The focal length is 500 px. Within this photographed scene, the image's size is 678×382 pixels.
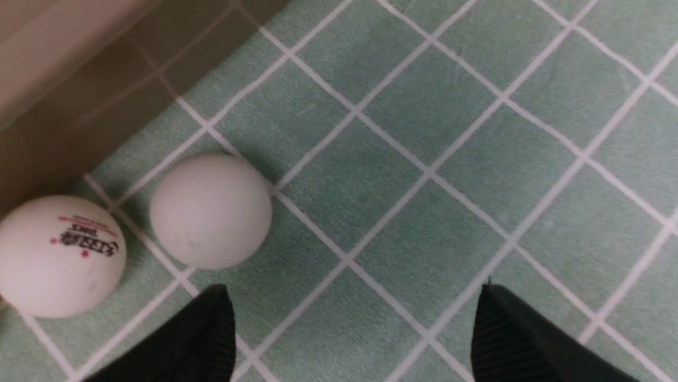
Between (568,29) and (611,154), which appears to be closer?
(611,154)

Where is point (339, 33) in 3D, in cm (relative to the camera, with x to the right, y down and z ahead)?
(0.0, -7.1, 22.9)

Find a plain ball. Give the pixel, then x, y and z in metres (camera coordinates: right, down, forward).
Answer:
(210, 211), at (-0.041, 0.007, 0.162)

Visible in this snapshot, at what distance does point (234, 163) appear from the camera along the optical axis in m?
0.17

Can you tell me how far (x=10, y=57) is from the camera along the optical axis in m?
0.11

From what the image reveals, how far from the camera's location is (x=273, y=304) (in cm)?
18.4

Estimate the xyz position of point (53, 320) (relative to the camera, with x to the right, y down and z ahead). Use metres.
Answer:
(-0.102, 0.046, 0.182)

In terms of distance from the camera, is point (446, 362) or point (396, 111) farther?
point (396, 111)

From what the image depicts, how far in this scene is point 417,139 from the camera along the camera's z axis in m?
0.21

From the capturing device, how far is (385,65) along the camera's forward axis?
0.22m

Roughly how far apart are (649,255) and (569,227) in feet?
0.10

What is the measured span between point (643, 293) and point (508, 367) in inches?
4.66

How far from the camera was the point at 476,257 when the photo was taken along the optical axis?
0.19 metres

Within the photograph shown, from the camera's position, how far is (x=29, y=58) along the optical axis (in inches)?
4.50

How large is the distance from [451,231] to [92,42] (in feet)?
0.45

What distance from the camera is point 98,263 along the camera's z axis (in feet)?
0.51

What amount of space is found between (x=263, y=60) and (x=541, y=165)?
0.13m

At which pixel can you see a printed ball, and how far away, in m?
(56,256), 0.150 m
